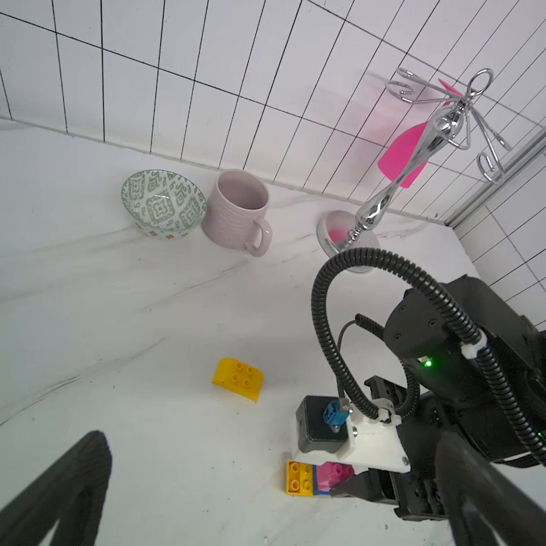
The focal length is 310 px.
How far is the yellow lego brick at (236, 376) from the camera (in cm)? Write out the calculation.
Physical size ≈ 6.0 cm
Edge pixels: (218, 368), (261, 387)
Size in the image = √((261 - 218)² + (387 - 368)²) = 47 px
Depth = focal length · physical size / size in the image = 310 · 6.0 / 47 = 39.6 cm
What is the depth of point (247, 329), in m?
0.453
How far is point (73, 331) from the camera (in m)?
0.358
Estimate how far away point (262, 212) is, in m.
0.478
